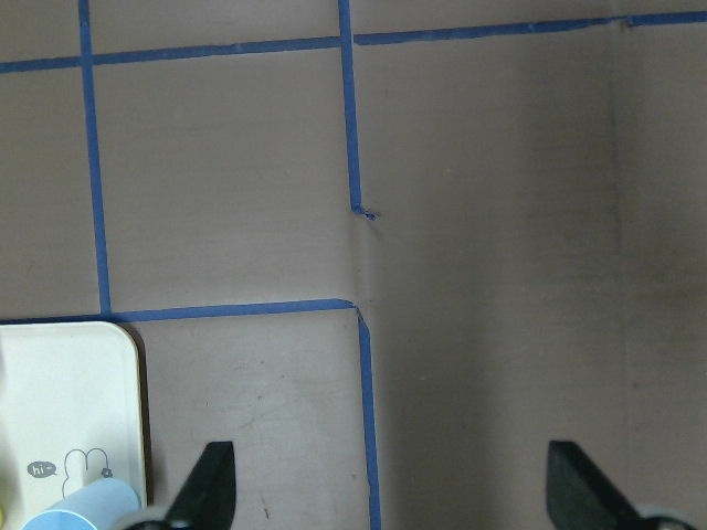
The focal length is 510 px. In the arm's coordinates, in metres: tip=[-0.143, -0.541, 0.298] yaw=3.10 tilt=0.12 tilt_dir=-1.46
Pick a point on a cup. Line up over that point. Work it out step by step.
Cup: at (104, 501)
Where the gripper would land: (379, 329)
Error right in the picture ≈ -0.239 m
Error up in the picture ≈ -0.139 m
Picture right, in the arm's axes = (cos(yaw), sin(yaw)) = (cos(3.10), sin(3.10)) = (-0.999, 0.042)
Picture up, in the arm's axes = (-sin(yaw), cos(yaw)) = (-0.042, -0.999)
Move = error right × picture right + error up × picture up = -0.239 × (-0.999, 0.042) + (-0.139) × (-0.042, -0.999) = (0.245, 0.129) m
Goal = tip + move = (-0.143, -0.541) + (0.245, 0.129) = (0.102, -0.412) m
Length of the move = √(0.245² + 0.129²) = 0.277 m
Lined up already (within 0.02 m)? 0.277 ≥ 0.02, so no
